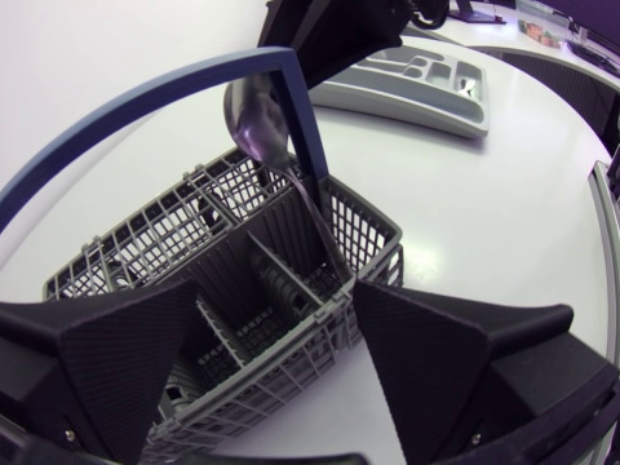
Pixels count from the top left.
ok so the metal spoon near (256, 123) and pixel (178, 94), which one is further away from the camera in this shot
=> The farther one is the metal spoon near (256, 123).
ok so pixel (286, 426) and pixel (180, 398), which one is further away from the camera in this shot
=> The farther one is pixel (286, 426).
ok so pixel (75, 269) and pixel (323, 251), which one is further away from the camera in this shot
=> The farther one is pixel (323, 251).
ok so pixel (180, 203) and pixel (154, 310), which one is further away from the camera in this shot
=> The farther one is pixel (180, 203).
